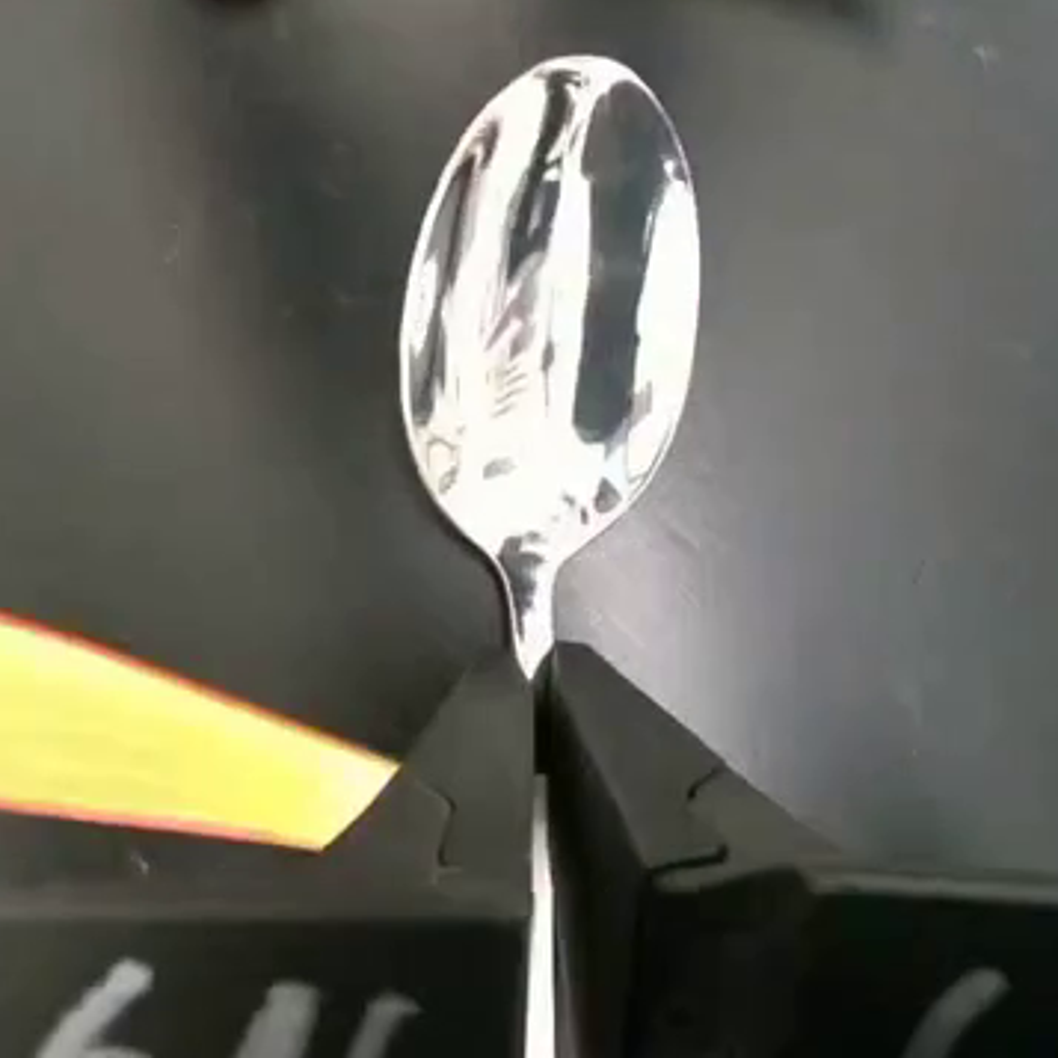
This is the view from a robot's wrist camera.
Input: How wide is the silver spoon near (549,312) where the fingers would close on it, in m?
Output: roughly 0.032 m
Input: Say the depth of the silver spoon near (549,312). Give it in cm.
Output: roughly 10.7 cm
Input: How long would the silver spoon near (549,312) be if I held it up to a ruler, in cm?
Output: roughly 6.5 cm
